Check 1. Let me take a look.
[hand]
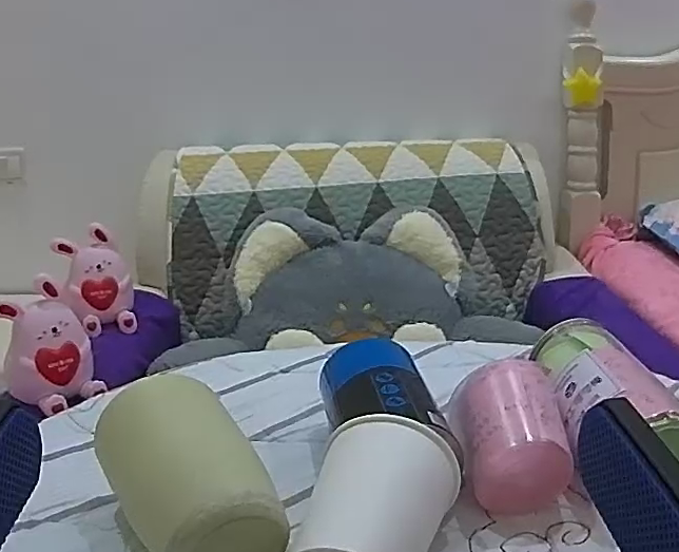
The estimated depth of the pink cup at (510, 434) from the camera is 323 millimeters.
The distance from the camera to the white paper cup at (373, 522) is 262 millimeters.
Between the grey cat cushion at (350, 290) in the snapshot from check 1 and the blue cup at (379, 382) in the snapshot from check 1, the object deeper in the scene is the grey cat cushion.
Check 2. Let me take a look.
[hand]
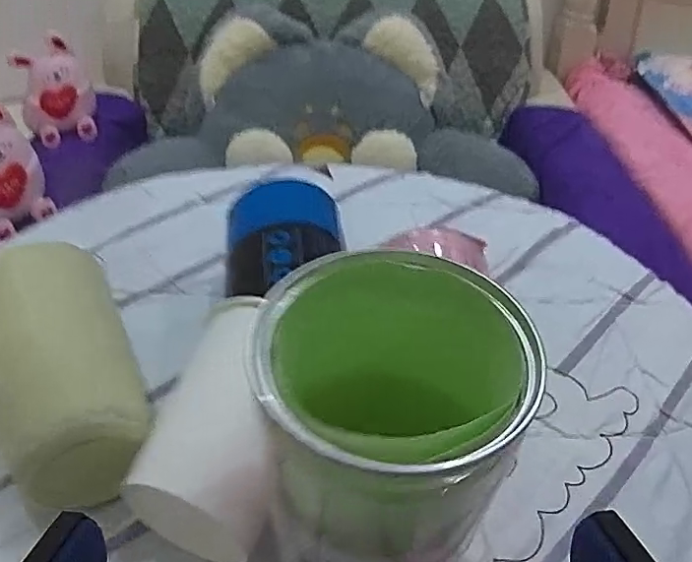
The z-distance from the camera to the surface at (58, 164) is 738 millimeters.
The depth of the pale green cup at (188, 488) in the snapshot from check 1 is 277 millimeters.
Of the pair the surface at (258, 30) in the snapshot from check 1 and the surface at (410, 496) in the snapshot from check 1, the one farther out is the surface at (258, 30) in the snapshot from check 1.
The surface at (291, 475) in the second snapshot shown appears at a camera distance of 135 millimeters.
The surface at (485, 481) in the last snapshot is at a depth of 130 millimeters.
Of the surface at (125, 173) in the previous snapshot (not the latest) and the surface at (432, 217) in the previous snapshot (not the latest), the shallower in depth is the surface at (432, 217) in the previous snapshot (not the latest).
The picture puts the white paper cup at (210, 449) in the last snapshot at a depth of 200 millimeters.
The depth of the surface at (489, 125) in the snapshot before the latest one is 1272 millimeters.
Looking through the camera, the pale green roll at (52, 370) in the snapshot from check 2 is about 214 millimeters away.
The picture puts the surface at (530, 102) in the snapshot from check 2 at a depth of 975 millimeters.
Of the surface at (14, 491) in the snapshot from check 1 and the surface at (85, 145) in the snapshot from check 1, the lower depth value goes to the surface at (14, 491) in the snapshot from check 1.
